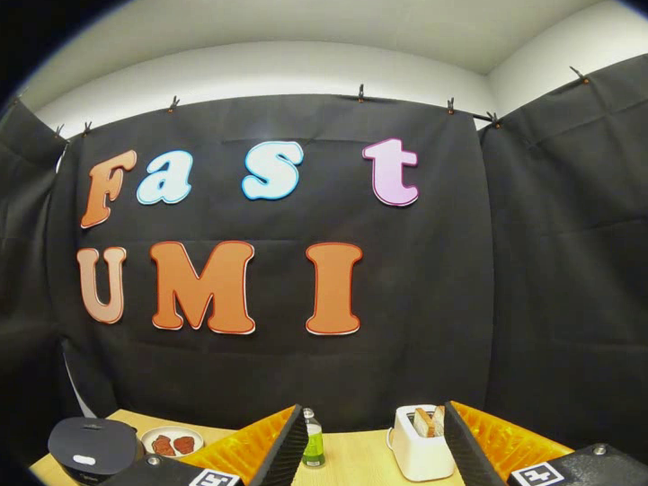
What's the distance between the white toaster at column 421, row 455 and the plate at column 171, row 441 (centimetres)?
I'd say 73.3 cm.
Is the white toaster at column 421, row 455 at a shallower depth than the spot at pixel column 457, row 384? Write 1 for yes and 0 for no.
1
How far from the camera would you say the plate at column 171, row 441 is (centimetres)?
About 59.2 cm.
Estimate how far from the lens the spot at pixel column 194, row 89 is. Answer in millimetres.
1015 mm or so.
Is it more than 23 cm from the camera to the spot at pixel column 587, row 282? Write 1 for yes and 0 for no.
1
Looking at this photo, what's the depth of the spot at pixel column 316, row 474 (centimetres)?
49.7 cm, roughly.
